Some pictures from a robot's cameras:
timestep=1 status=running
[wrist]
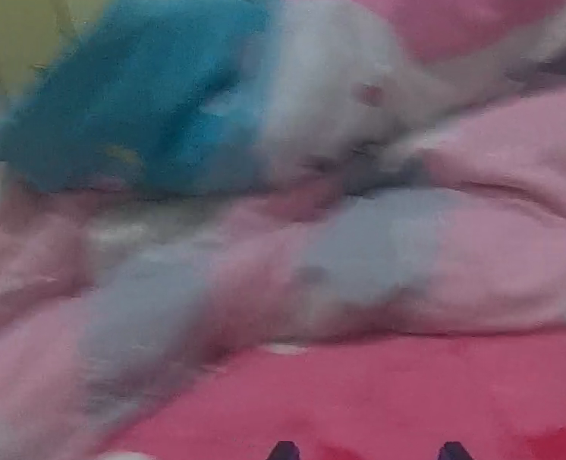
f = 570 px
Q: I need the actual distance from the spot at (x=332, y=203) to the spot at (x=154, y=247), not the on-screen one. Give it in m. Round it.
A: 0.20 m
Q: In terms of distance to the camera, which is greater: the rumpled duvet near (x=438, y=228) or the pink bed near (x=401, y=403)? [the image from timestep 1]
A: the rumpled duvet
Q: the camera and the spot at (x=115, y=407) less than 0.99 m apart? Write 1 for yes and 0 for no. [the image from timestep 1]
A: 1
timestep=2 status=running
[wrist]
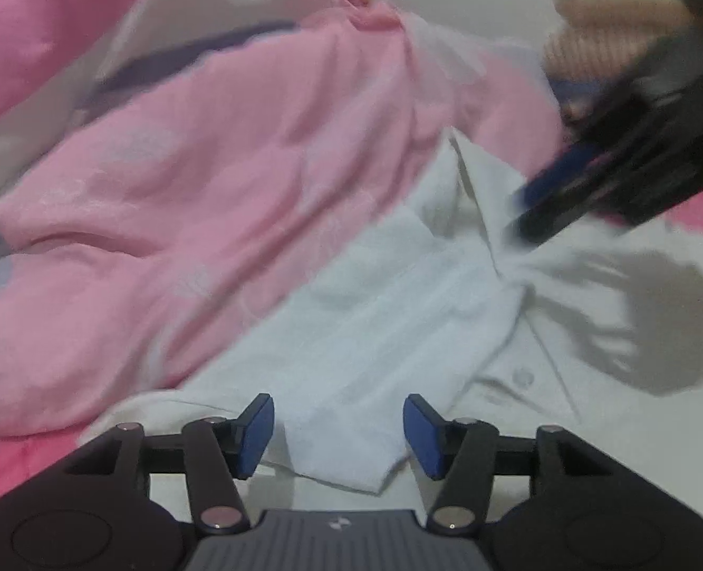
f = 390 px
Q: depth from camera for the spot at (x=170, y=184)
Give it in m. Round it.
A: 0.24 m
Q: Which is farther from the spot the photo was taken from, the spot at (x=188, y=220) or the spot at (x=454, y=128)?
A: the spot at (x=454, y=128)
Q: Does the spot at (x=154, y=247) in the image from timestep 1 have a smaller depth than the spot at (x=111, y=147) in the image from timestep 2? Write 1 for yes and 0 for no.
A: 0
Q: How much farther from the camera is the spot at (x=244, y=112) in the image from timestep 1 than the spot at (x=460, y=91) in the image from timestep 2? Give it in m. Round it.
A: 0.30 m
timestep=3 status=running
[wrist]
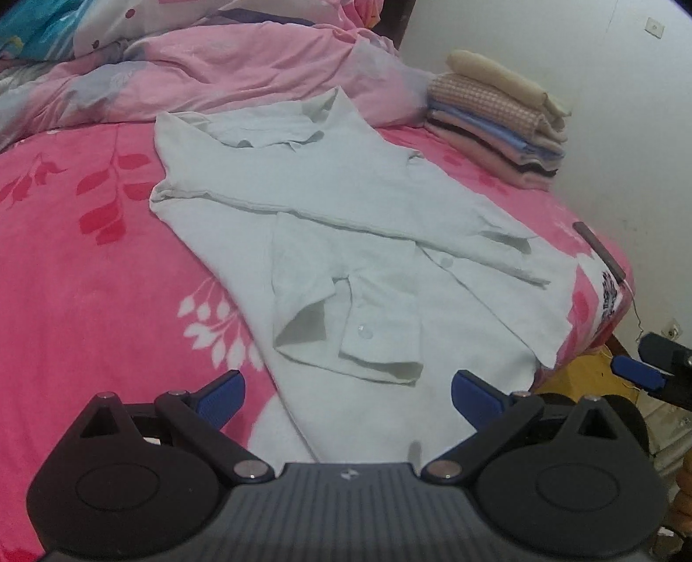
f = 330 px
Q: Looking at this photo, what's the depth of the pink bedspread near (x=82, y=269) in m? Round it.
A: 0.21 m
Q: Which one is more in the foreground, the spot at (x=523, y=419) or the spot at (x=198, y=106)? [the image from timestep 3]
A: the spot at (x=523, y=419)
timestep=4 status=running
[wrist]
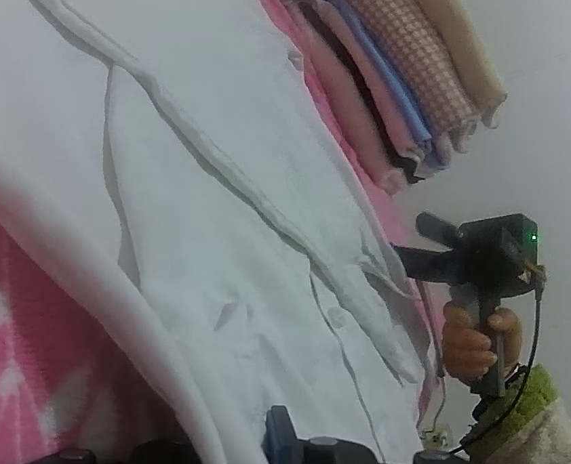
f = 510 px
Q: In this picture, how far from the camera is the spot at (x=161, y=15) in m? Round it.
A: 0.22 m
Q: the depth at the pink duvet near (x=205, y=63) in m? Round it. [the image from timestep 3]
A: 0.48 m
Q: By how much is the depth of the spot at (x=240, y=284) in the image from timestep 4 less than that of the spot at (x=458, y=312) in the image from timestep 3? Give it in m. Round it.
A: 0.09 m
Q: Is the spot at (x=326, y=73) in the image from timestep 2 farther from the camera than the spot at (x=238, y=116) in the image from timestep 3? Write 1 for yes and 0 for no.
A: 0
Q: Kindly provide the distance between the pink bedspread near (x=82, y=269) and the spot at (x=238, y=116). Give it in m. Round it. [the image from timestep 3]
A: 0.35 m
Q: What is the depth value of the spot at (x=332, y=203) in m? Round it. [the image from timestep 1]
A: 0.60 m
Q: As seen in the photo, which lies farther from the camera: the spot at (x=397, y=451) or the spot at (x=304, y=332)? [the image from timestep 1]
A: the spot at (x=304, y=332)
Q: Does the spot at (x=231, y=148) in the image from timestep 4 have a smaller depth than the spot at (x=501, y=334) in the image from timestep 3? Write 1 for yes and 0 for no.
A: 1
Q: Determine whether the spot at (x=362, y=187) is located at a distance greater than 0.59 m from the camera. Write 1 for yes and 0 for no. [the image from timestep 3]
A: 0
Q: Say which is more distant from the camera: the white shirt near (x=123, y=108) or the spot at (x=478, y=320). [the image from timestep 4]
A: the spot at (x=478, y=320)
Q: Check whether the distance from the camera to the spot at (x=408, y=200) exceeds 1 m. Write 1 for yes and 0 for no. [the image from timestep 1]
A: 0
